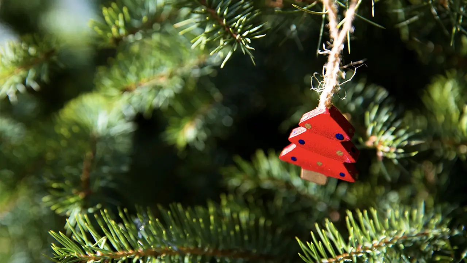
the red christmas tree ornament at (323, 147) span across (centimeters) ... 4.1
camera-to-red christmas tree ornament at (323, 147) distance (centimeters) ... 26.1
